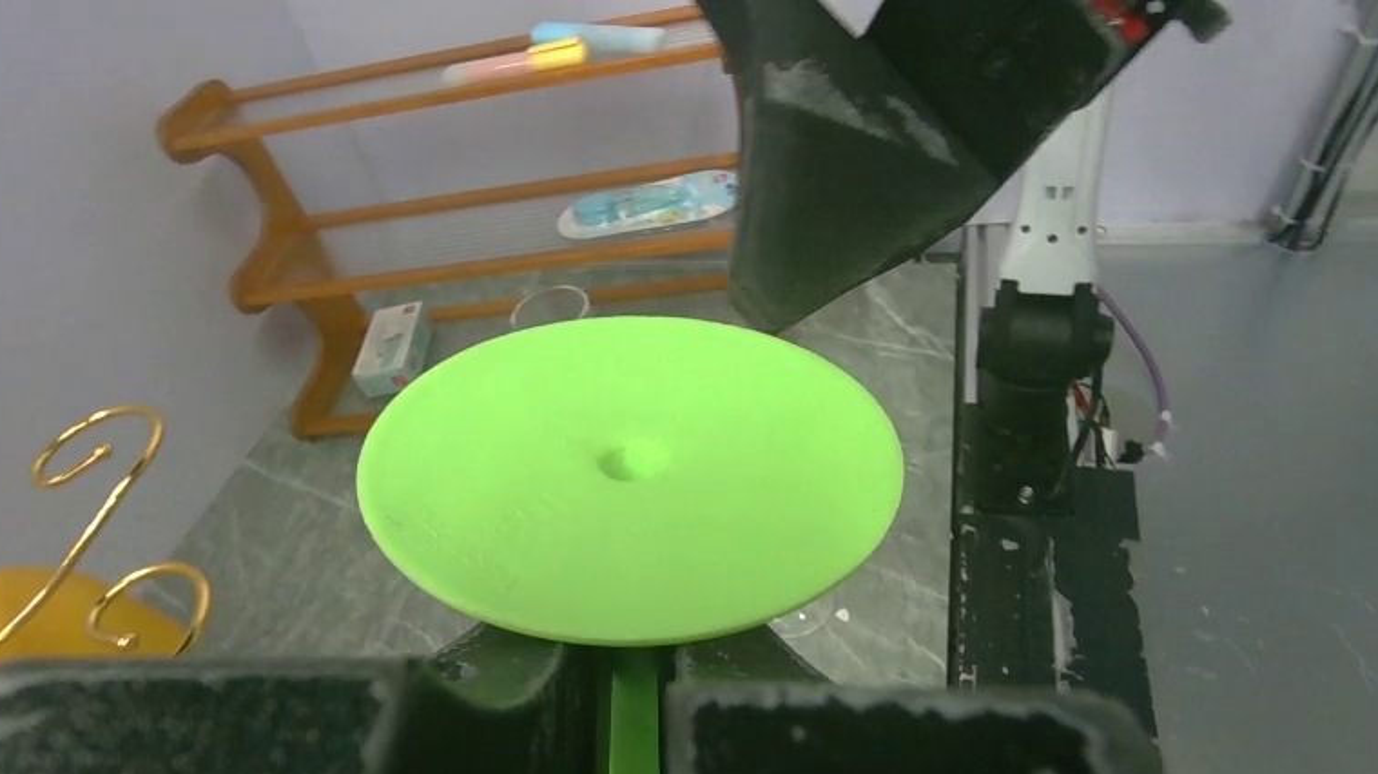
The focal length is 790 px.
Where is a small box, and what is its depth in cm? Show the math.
Pixel: (392, 357)
Opposite edges: (365, 340), (425, 360)
Size in pixels = sqrt((425 - 365)^2 + (360 - 340)^2) = 63 px
True size: about 6.8 cm
Distance = focal length * true size / size in pixels = 790 * 6.8 / 63 = 85.3 cm
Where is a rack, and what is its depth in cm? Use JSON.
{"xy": [211, 125], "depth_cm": 66.6}
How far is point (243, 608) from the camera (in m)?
0.68
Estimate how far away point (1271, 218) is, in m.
0.74
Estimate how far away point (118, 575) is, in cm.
69.6
